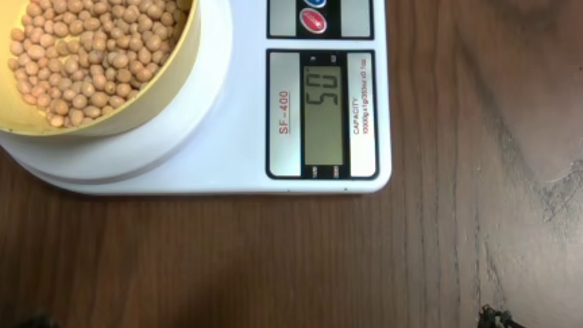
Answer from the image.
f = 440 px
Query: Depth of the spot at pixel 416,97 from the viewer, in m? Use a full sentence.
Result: From the viewpoint of this photo, the spot at pixel 416,97 is 0.236 m away.
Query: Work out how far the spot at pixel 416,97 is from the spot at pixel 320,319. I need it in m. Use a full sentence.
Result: The straight-line distance between the spot at pixel 416,97 and the spot at pixel 320,319 is 0.124 m.
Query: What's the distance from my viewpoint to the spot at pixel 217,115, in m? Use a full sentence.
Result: The camera is separated from the spot at pixel 217,115 by 0.218 m.
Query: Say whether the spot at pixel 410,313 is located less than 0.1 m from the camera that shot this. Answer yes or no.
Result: no
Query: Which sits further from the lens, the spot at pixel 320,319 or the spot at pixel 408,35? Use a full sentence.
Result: Depth comparison of the spot at pixel 408,35 and the spot at pixel 320,319: the farther is the spot at pixel 408,35.
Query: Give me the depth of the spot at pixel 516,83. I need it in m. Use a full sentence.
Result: The spot at pixel 516,83 has a depth from the camera of 0.235 m.
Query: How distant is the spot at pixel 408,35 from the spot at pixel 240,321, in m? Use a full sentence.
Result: In the real scene, the spot at pixel 240,321 and the spot at pixel 408,35 are separated by 0.175 m, point to point.
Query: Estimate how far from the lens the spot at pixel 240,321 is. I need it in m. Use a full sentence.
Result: Relative to the camera, the spot at pixel 240,321 sits at a depth of 0.211 m.
